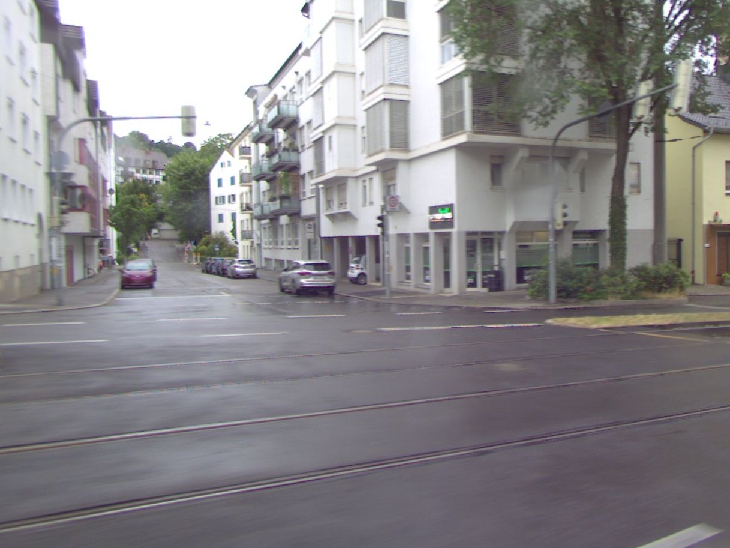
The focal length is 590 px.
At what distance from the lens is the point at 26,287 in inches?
980

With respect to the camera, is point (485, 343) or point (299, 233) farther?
point (299, 233)

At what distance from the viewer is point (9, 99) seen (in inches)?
896

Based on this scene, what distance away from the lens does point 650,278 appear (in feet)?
67.3

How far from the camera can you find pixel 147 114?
19560 mm

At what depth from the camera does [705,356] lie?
26.3 ft

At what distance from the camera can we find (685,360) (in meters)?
7.77

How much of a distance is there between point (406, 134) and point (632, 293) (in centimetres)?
1153

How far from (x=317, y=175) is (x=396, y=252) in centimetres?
909

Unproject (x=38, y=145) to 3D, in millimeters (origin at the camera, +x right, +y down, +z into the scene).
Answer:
(-15785, -6028, 29992)

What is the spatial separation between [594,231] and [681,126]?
7.68m

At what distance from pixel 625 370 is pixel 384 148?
62.4ft

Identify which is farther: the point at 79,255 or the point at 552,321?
the point at 79,255

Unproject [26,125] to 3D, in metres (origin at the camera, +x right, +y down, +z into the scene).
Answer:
(-14.16, -6.03, 25.97)

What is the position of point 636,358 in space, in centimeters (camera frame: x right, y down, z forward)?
(381, 113, 803)

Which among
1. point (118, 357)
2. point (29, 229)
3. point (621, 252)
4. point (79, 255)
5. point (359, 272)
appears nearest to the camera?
point (118, 357)

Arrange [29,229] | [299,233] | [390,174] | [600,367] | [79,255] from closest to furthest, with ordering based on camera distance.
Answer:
[600,367] < [390,174] < [29,229] < [299,233] < [79,255]

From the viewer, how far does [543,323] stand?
11853 mm

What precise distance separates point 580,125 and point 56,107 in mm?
26710

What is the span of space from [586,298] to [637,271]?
3.28 meters

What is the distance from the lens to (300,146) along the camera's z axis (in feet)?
139

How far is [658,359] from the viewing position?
7853 millimetres

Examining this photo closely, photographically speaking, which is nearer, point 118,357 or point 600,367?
point 600,367
